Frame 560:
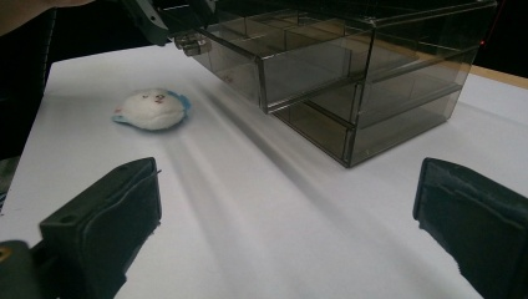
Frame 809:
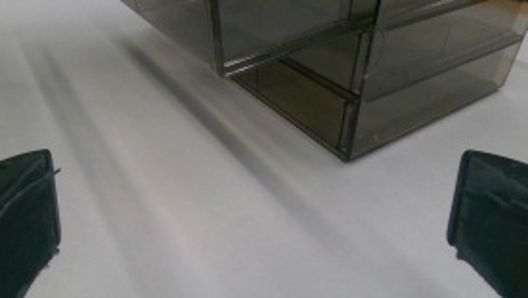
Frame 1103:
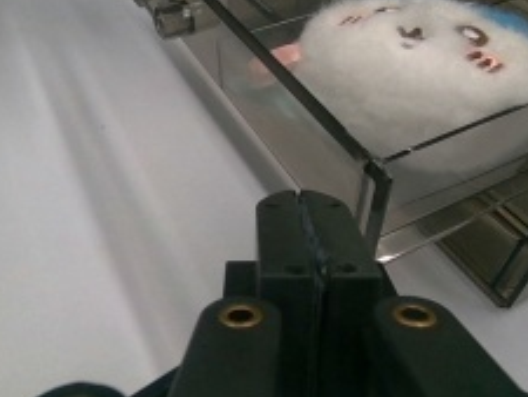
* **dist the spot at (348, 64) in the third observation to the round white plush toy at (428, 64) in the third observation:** 1.8 cm.
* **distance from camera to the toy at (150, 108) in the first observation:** 24.8 cm.
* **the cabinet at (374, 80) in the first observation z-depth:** 17.3 cm.
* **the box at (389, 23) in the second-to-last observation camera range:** 17.6 cm.
